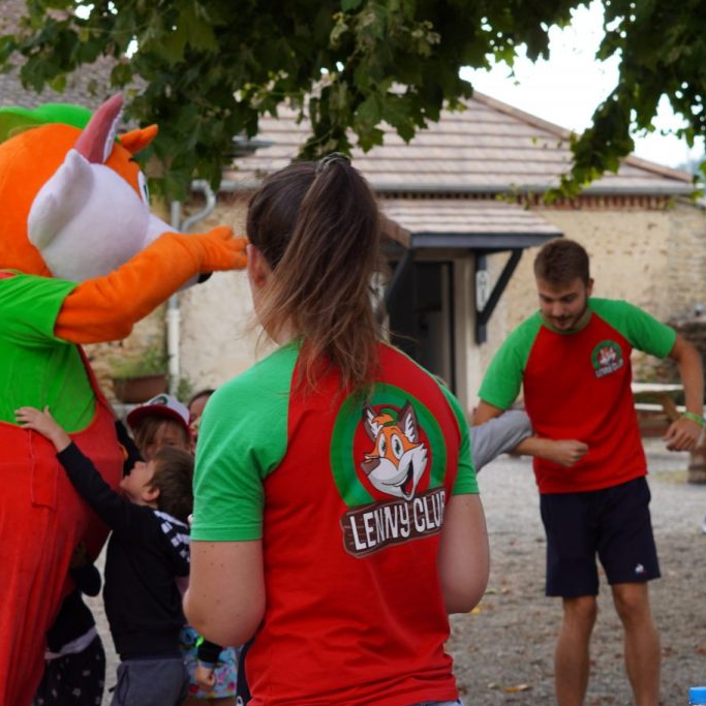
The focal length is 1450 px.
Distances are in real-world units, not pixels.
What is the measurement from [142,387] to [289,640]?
44.0ft

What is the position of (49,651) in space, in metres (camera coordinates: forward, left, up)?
(4.22, 0.88, -0.87)

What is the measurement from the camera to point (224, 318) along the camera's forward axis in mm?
17608

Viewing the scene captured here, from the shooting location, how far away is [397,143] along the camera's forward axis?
2110 centimetres

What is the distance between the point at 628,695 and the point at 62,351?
3396 millimetres

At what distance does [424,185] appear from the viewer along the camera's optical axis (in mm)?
20009

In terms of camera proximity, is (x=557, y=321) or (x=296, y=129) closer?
(x=557, y=321)

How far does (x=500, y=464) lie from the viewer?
16480mm

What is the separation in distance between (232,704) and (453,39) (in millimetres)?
2911

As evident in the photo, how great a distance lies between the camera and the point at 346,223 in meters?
2.41

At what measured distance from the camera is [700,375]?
5636 millimetres

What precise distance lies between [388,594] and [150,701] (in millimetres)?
1953

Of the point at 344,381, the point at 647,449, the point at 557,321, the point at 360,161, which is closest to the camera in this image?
the point at 344,381

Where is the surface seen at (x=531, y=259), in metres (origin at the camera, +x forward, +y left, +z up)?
(20.66, -2.55, 1.32)

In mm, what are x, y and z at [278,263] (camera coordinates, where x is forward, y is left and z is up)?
(2417, 124, 150)

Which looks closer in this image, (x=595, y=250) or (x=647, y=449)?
(x=647, y=449)

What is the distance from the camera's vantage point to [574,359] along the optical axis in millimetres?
5406

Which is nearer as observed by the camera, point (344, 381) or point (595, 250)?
point (344, 381)

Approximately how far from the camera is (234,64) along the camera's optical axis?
5.97 meters

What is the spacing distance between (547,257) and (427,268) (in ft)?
49.3

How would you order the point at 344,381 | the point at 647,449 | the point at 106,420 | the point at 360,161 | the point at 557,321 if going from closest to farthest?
1. the point at 344,381
2. the point at 106,420
3. the point at 557,321
4. the point at 647,449
5. the point at 360,161

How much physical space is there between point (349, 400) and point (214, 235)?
1.90 metres

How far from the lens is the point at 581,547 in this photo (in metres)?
5.37
